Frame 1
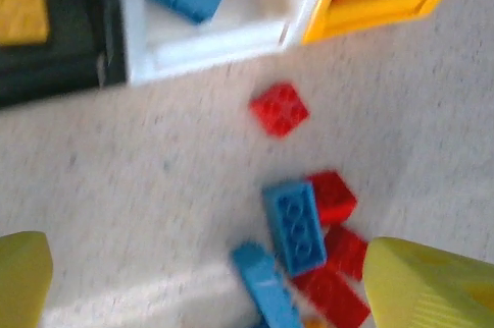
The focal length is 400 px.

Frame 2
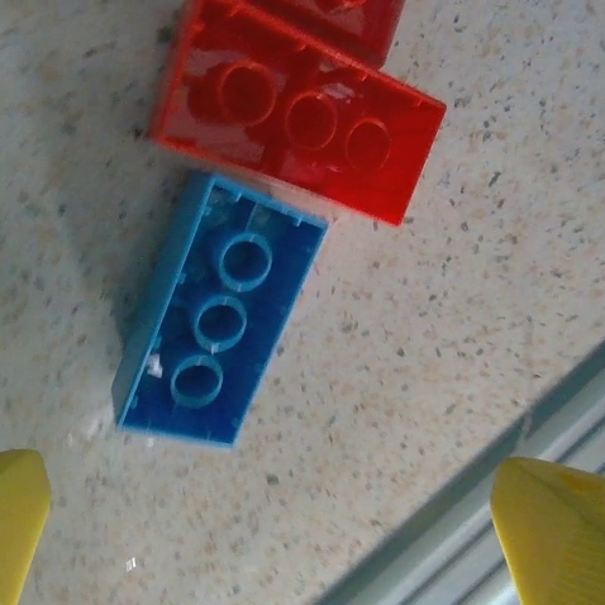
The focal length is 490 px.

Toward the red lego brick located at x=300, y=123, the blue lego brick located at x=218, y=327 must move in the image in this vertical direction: up.
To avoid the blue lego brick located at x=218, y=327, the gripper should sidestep right.
